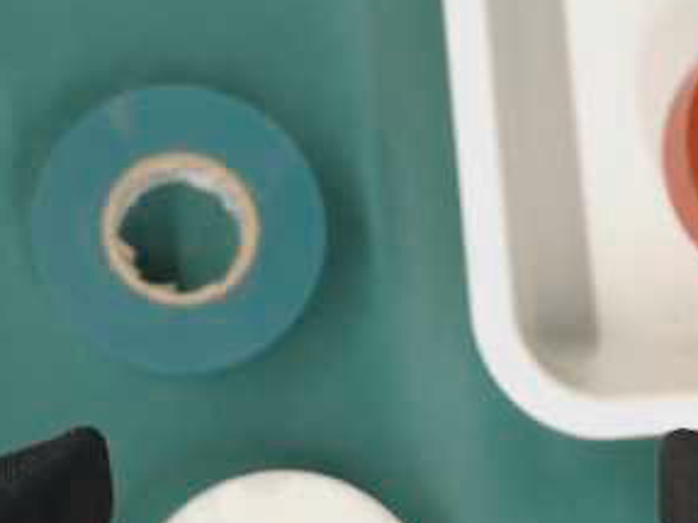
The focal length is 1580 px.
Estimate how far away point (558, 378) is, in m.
0.372
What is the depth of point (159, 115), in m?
0.380
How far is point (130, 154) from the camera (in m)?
0.378
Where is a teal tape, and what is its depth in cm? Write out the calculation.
Location: (173, 127)
Edges: (100, 108), (261, 349)
Size in pixels = √((261 - 100)² + (349 - 108)²) = 290 px
Real size ≈ 6.9 cm
Distance = focal length · real size / size in pixels = 1580 · 6.9 / 290 = 37.6 cm
